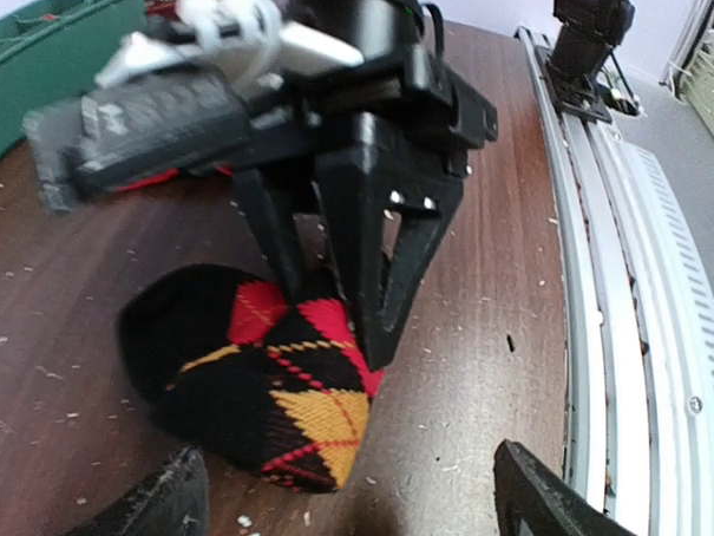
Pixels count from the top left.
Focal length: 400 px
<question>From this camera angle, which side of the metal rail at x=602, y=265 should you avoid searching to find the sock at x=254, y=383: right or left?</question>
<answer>Right</answer>
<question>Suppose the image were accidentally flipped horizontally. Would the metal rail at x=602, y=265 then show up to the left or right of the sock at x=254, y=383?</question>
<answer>Left</answer>
